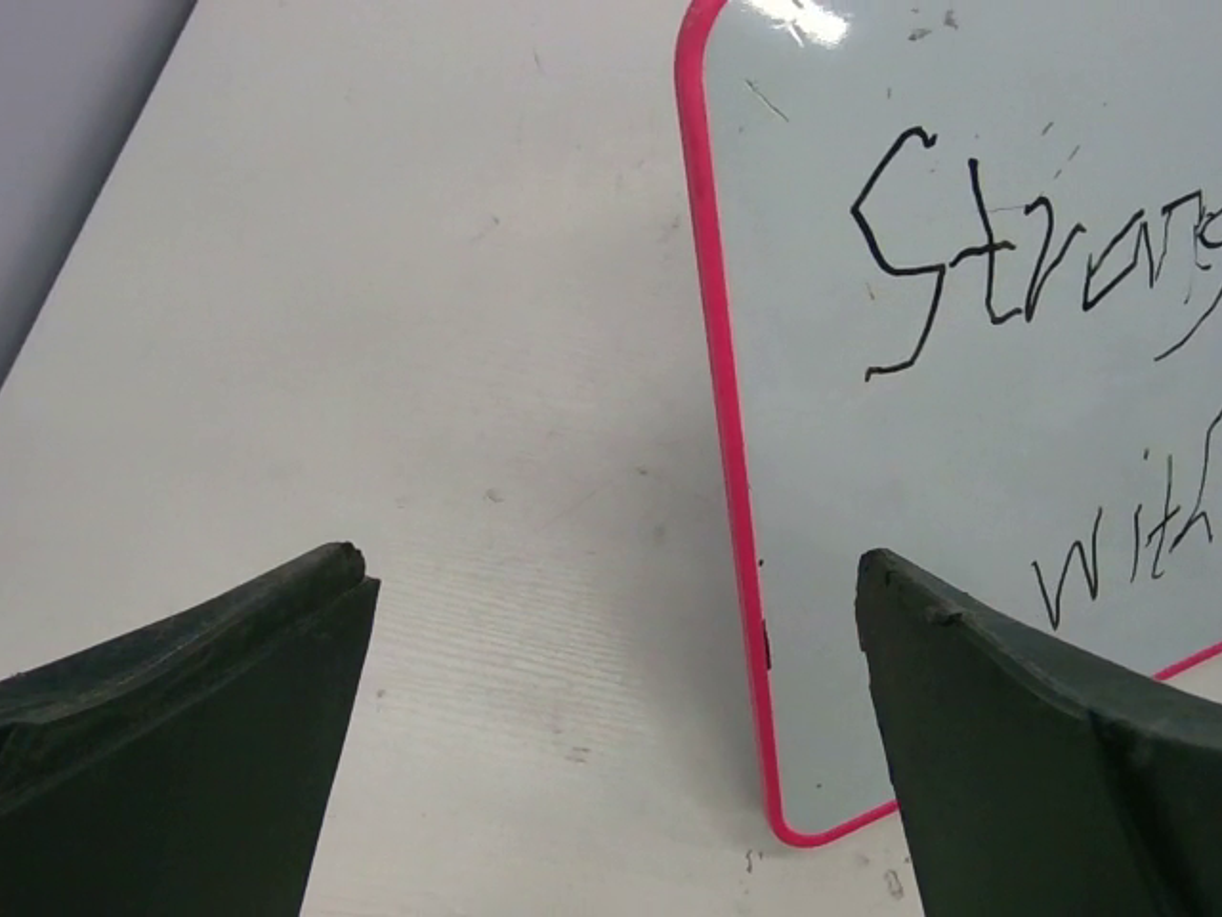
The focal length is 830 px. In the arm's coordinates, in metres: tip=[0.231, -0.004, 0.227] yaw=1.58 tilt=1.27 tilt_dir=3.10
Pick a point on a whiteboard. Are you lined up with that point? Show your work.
Whiteboard: at (1072, 224)
Going straight down, the gripper lands at: (551, 701)
Error right in the image: about 0.142 m
Error up in the image: about 0.123 m
Image right, in the arm's axes = (cos(yaw), sin(yaw)) = (cos(1.58), sin(1.58)) = (-0.009, 1.000)
Image up, in the arm's axes = (-sin(yaw), cos(yaw)) = (-1.000, -0.009)
Move = error right * image right + error up * image up = 0.142 * (-0.009, 1.000) + 0.123 * (-1.000, -0.009) = (-0.124, 0.141) m
Target = tip + move = (0.231, -0.004) + (-0.124, 0.141) = (0.107, 0.137) m
Length of the move = sqrt((-0.124)^2 + 0.141^2) = 0.188 m
Lined up (within 0.02 m)? 0.188 >= 0.02, so no
